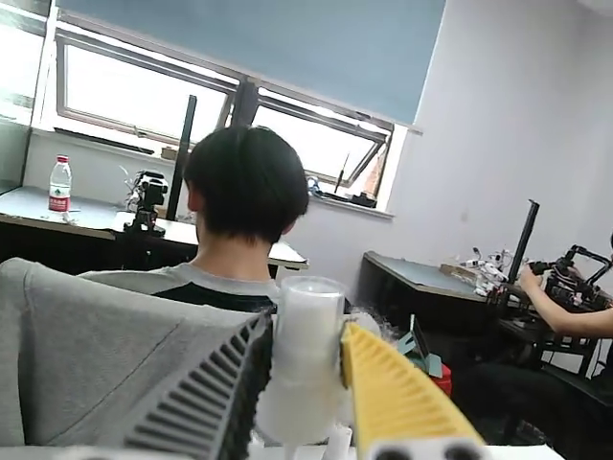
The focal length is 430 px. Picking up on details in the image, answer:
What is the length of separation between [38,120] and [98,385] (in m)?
1.786

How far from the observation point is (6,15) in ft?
4.700

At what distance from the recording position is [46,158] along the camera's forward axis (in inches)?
74.41

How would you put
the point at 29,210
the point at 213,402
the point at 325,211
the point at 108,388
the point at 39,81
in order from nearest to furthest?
the point at 213,402 → the point at 108,388 → the point at 29,210 → the point at 39,81 → the point at 325,211

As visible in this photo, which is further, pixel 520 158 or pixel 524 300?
pixel 520 158

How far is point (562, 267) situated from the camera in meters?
1.958

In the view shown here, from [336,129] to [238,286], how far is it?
6.552 ft

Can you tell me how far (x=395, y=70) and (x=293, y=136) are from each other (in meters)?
0.642

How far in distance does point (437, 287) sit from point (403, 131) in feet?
3.047

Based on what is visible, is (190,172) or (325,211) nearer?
(190,172)

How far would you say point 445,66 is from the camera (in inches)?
97.31

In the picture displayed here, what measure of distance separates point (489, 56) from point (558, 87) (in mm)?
550

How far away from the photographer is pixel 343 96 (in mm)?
2239

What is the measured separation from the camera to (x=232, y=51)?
1989 millimetres

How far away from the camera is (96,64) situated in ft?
6.281

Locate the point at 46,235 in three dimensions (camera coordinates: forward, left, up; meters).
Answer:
(1.395, 0.839, -0.014)

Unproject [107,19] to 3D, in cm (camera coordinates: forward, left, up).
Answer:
(178.4, 82.1, 86.8)

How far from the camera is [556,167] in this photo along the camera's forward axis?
2.814 m

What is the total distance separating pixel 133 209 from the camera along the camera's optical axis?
118.6 centimetres

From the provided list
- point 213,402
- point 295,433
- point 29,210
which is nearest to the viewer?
point 213,402

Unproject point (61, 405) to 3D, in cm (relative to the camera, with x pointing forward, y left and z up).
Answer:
(47.7, 27.1, -19.3)

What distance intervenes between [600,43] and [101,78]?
2942 millimetres

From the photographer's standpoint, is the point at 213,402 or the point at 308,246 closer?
the point at 213,402
